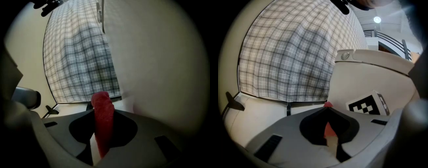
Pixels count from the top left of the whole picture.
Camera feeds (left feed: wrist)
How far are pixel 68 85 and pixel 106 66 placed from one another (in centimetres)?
33.4

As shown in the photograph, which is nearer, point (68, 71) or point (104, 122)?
point (104, 122)

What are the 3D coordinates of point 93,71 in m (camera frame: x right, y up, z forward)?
(-0.077, 0.088, 0.326)

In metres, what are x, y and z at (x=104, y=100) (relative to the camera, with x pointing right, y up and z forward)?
(-0.002, -0.032, 0.094)

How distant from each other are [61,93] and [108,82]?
44.3 centimetres

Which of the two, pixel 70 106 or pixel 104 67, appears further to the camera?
pixel 70 106

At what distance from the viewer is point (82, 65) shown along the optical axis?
0.32m

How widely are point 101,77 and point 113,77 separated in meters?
0.08

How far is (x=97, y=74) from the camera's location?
12.93 inches

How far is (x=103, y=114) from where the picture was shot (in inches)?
3.07

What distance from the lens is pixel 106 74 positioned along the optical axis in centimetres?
31.9

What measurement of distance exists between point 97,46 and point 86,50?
8.1cm

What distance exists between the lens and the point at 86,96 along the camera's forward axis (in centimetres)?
33.8

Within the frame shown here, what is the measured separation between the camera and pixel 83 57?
305 mm

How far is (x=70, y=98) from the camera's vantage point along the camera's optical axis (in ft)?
1.25

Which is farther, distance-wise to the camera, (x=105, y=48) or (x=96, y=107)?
(x=105, y=48)

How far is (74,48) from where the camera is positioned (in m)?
0.28
